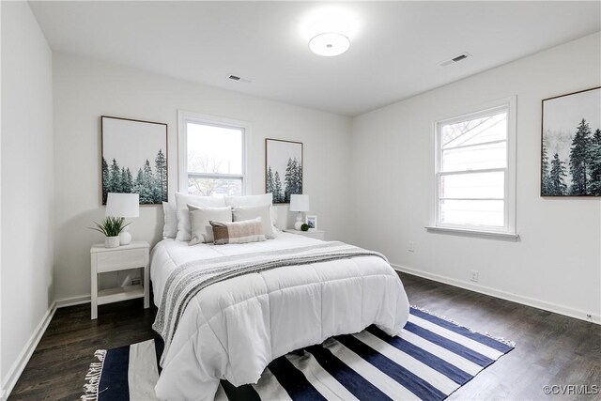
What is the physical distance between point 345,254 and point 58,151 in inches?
116

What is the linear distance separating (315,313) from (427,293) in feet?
6.50

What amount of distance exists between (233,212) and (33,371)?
192 cm

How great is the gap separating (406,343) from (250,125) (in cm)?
315

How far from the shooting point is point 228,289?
5.20 feet

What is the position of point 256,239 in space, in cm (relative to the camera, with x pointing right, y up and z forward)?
(-45, -40, 293)

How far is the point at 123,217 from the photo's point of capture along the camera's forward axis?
9.14 ft

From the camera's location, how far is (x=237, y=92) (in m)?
3.83

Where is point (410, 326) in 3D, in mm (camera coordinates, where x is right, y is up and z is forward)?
(929, -1060, 2395)

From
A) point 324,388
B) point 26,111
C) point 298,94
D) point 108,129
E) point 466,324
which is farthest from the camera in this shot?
point 298,94

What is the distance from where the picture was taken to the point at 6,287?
167cm

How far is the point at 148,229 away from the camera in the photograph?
3.22 metres

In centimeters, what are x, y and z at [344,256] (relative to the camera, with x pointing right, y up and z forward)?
(33, -43, 216)

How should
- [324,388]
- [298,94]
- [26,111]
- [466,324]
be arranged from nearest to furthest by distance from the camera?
1. [324,388]
2. [26,111]
3. [466,324]
4. [298,94]

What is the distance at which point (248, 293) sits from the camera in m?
1.62

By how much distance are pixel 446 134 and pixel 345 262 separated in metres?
2.64

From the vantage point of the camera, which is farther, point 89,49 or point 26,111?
point 89,49

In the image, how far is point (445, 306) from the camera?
113 inches

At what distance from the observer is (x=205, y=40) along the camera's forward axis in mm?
2586

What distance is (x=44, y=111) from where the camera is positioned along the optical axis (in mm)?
2490

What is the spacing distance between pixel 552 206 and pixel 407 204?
1.63 m

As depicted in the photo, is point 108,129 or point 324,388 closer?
point 324,388

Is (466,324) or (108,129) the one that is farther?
(108,129)
